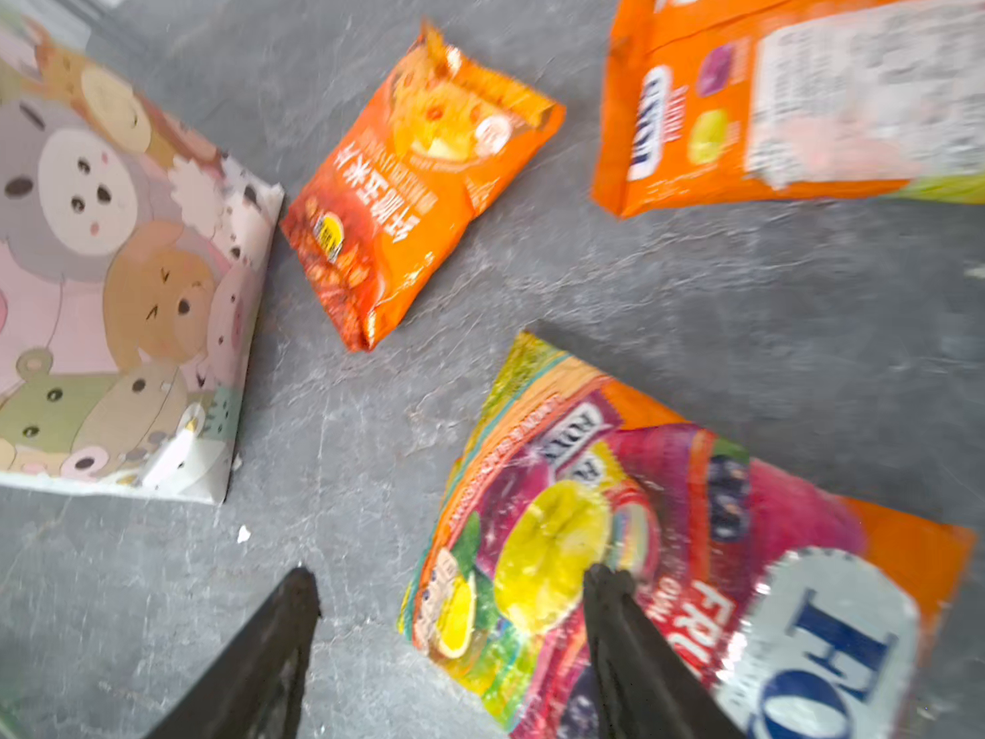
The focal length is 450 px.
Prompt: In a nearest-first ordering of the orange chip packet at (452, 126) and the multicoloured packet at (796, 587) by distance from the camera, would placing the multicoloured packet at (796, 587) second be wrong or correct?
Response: wrong

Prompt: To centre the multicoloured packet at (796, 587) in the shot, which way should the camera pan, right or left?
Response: right

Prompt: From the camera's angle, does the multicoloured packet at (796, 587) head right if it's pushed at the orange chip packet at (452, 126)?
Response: no

